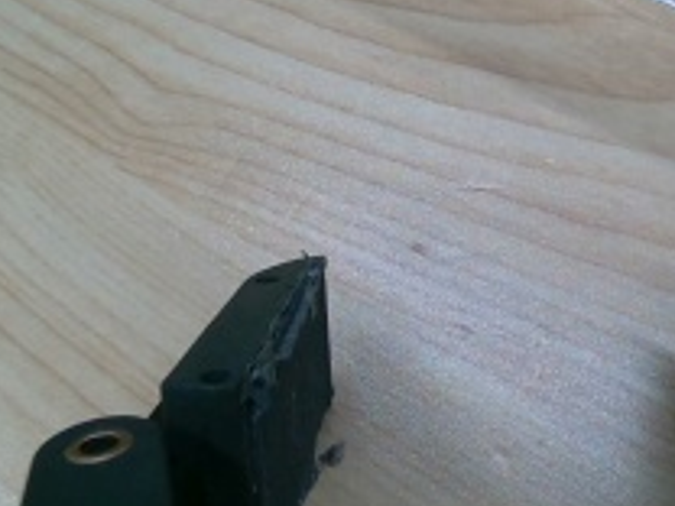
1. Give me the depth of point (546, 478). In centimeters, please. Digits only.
9.6
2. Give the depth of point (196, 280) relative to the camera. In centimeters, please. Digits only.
12.3
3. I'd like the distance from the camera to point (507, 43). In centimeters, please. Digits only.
14.3
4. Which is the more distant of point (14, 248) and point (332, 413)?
point (14, 248)
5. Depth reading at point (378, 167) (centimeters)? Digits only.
13.0
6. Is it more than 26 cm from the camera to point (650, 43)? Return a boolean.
false
